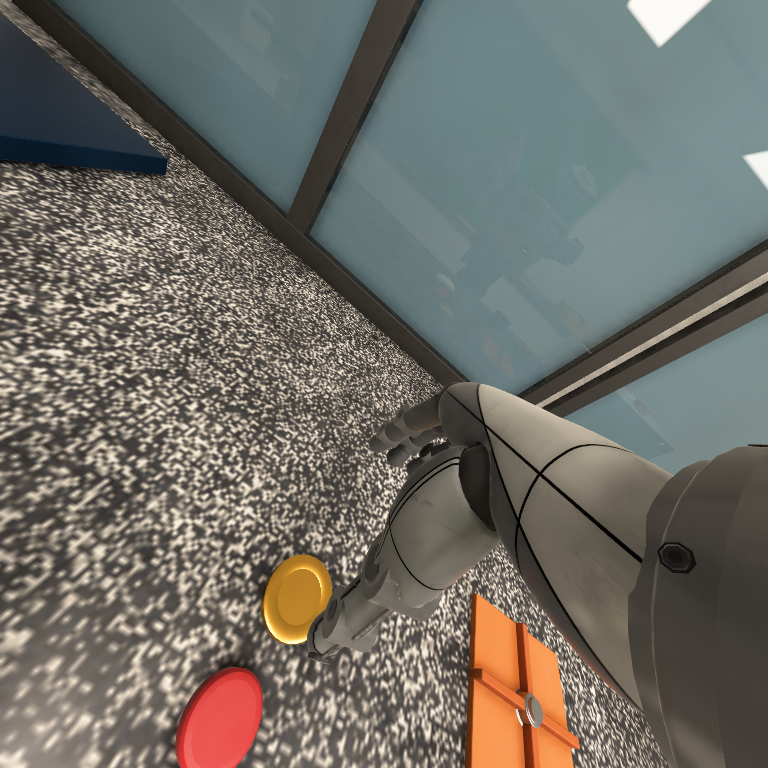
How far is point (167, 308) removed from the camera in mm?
371

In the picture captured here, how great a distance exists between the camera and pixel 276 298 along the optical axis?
517mm

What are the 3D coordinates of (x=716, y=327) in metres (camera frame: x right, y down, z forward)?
(0.579, -0.098, 0.483)

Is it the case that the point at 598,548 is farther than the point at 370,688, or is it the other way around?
the point at 370,688

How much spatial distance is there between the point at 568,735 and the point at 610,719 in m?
0.162

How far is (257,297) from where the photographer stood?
48.8 cm

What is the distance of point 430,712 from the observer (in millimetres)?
286

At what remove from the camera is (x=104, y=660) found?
189 mm

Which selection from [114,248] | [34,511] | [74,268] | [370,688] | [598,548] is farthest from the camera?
[114,248]

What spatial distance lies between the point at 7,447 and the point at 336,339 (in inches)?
16.39

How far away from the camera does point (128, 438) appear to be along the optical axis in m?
0.267

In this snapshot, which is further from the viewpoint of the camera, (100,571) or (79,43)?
(79,43)

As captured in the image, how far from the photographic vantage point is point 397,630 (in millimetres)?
312

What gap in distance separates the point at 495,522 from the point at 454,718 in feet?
1.299

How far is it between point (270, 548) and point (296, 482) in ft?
0.243

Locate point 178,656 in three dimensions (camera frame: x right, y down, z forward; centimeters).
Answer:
(-15.5, 20.6, 20.9)

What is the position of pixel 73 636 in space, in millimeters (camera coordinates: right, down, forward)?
(-210, 171, 188)

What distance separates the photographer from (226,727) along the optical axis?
0.191m

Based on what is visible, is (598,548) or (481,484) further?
(481,484)

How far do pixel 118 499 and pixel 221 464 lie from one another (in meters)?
0.082

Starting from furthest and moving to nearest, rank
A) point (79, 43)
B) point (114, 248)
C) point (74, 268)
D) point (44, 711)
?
point (79, 43)
point (114, 248)
point (74, 268)
point (44, 711)

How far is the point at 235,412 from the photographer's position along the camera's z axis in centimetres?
34.5

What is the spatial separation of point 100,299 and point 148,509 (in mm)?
257
